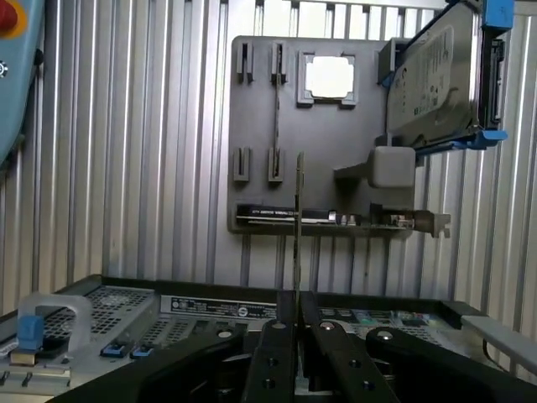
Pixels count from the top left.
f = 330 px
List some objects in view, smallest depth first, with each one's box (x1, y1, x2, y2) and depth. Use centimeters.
- silver hard drive: [387, 3, 482, 148], 26.1 cm
- gray plastic tray: [227, 37, 414, 234], 36.0 cm

